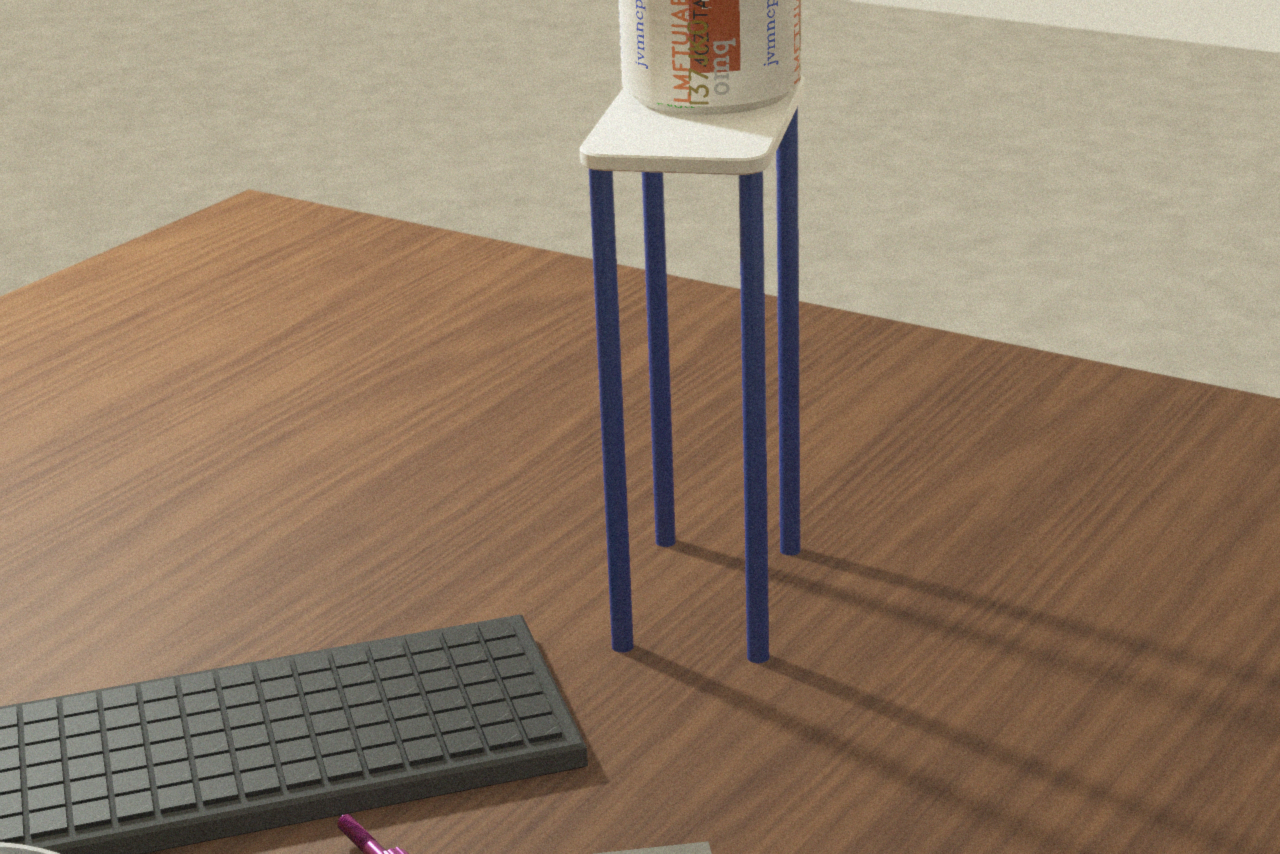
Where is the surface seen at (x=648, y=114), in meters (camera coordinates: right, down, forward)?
(0.004, -0.151, 1.040)

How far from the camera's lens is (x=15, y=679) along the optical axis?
43.65 inches

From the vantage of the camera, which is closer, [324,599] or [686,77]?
[686,77]

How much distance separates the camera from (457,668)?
107.0cm

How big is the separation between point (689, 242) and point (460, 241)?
2340mm

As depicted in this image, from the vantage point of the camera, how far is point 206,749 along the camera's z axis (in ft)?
3.325

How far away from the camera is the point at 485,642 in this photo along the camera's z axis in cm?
109.6

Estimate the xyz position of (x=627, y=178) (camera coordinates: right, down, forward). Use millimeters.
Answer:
(-25, -499, 4332)

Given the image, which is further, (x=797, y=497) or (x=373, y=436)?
(x=373, y=436)

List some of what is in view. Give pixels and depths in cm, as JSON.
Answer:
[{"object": "bolt", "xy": [363, 837], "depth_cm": 95.3}]

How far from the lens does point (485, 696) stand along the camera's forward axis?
1.046m

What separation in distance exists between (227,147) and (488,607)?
361.5cm

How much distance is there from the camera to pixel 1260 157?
14.130 feet

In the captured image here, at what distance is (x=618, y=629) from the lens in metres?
1.105

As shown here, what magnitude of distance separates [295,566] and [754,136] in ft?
1.261

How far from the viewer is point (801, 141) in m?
4.507

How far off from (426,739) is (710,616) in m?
0.193

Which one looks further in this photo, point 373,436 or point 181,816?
point 373,436
